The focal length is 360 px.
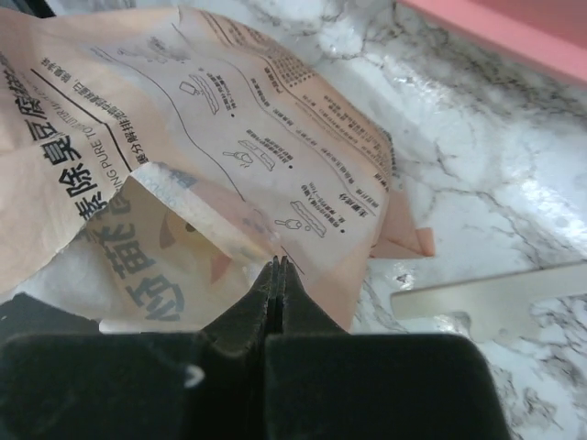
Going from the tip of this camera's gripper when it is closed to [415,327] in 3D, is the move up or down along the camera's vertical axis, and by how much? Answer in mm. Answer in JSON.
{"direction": "down", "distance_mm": 68}

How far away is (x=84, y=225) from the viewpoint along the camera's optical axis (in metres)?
0.148

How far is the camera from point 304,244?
7.01 inches

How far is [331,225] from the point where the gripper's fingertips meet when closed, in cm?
5.1

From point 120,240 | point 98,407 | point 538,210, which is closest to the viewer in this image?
point 98,407

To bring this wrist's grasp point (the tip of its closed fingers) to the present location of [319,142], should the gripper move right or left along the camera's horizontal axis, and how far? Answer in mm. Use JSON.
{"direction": "right", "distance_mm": 21}

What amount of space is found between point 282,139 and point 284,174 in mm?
25

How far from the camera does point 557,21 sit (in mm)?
159

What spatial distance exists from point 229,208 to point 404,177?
167 mm

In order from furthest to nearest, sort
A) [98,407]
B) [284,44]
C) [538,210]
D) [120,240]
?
1. [284,44]
2. [538,210]
3. [120,240]
4. [98,407]

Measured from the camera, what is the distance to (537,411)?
26.9cm

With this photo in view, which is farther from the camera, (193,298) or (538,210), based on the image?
(538,210)

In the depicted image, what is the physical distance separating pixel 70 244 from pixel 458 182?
0.250m

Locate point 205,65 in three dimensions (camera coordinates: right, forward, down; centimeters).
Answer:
(-5.3, 20.9, -9.1)

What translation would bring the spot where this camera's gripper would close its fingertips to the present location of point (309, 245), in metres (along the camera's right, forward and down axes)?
(0.013, 0.030, -0.008)

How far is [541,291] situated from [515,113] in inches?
5.03

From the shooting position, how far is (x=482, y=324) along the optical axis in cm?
27.1

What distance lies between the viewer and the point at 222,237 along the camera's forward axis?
164 millimetres

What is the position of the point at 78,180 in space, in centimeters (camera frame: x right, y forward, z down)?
(-9.0, 14.8, -1.7)

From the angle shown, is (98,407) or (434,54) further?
(434,54)

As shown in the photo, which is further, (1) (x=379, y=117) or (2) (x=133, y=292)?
(1) (x=379, y=117)

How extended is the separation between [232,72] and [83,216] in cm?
12.0

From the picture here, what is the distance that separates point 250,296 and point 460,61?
9.64 inches

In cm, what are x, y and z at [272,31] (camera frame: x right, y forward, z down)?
(-2.0, 31.0, -16.5)

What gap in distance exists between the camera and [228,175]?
182 mm

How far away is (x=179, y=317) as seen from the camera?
0.166m

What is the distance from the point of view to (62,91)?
16.4cm
